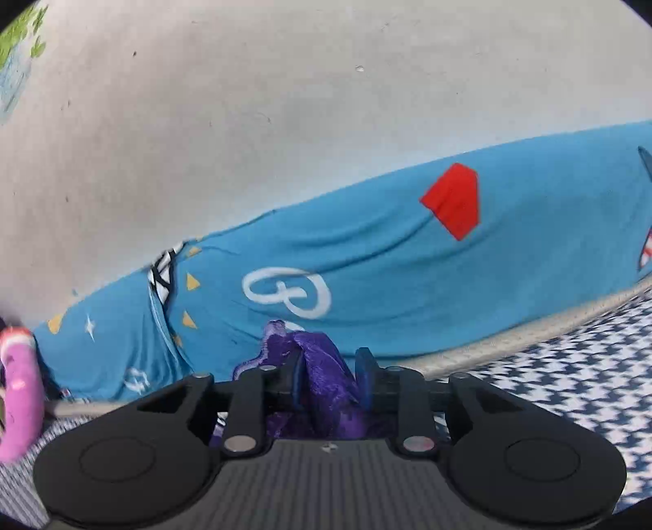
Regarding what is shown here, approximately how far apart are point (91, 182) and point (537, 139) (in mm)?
609

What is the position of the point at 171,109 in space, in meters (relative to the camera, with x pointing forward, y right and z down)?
(0.306, -0.202, -0.223)

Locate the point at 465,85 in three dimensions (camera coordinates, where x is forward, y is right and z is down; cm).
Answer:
(26.1, 15.2, -21.9)

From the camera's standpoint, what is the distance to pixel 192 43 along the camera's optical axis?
26.3 cm

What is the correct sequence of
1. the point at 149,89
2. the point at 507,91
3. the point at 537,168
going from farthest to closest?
1. the point at 149,89
2. the point at 507,91
3. the point at 537,168

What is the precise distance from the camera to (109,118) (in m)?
0.310

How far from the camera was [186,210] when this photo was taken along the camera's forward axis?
367mm

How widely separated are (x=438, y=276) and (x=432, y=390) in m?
0.188

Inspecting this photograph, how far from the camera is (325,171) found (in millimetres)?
327

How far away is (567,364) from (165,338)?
41.9 cm

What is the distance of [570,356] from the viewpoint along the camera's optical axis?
199 millimetres

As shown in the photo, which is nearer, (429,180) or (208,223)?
(429,180)

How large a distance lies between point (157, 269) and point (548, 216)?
1.427 feet

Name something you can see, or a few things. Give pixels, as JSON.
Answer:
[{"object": "purple garment", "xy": [326, 379]}]

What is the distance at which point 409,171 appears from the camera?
266mm

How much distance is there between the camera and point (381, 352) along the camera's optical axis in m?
0.275

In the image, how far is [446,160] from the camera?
0.257 m

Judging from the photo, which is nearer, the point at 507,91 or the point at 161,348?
the point at 507,91
